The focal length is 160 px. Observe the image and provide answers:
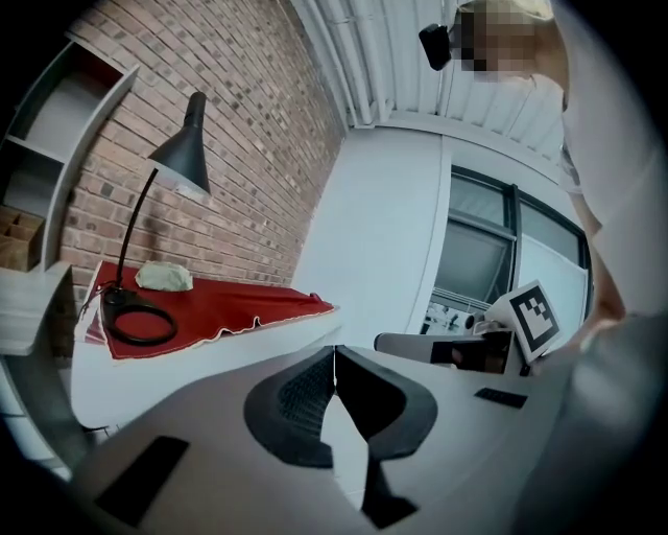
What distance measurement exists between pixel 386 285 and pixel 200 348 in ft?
3.715

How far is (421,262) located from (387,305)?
1.356ft

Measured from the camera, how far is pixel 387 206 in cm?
124.6

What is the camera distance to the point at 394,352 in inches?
5.26

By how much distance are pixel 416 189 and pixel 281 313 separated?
141.2 cm

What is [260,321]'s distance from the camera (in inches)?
16.42

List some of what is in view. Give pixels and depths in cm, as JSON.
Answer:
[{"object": "desk", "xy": [208, 359], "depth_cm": 20.3}]

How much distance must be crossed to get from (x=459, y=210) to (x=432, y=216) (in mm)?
604

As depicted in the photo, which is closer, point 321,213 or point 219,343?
point 219,343

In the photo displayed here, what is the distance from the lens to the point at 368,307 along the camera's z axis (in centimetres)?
115.6

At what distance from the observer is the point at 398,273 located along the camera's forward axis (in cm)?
114.1

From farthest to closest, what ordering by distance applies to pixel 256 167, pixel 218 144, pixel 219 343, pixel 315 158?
pixel 315 158 → pixel 256 167 → pixel 218 144 → pixel 219 343

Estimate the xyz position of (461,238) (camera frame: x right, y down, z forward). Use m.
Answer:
(1.318, -0.298, 1.340)

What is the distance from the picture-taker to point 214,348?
23.8 centimetres

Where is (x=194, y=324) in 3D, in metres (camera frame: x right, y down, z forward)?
(-0.290, 0.119, 0.259)

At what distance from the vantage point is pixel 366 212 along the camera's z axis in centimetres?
128.7

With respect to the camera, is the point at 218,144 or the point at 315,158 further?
the point at 315,158

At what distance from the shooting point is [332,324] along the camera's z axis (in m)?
0.854
